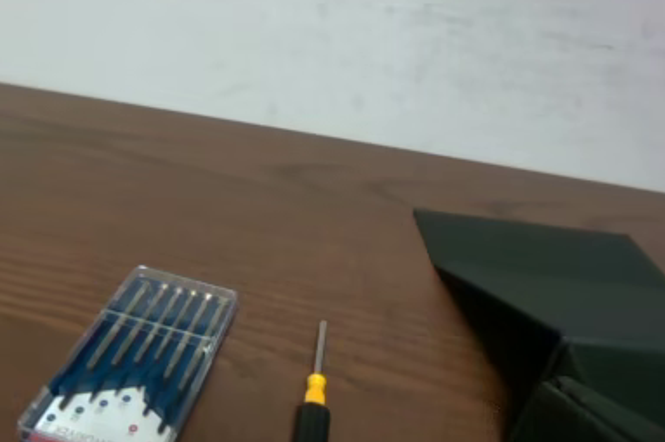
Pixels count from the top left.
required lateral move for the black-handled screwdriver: right
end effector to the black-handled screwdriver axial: 12.9 centimeters
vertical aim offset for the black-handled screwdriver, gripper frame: down 14.9 centimeters
